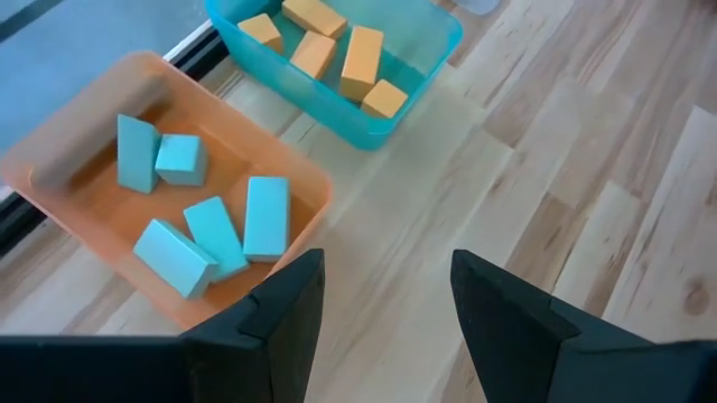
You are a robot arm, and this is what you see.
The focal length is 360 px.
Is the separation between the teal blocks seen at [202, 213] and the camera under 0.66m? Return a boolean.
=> True
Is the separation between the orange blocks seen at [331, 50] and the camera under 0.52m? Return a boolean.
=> True
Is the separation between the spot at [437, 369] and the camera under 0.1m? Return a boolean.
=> False
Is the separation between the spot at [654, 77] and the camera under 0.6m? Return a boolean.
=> True
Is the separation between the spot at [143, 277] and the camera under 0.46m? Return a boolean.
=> True
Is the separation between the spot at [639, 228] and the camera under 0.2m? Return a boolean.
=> False
